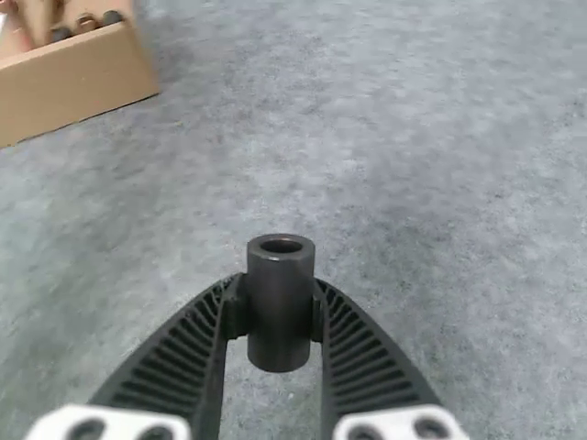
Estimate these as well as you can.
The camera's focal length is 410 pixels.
The real-world width of the sleeve is close to 1.8cm.
At its longest, the sleeve measures roughly 4.2cm.
The distance between the lens and the sleeve is 11.6cm.
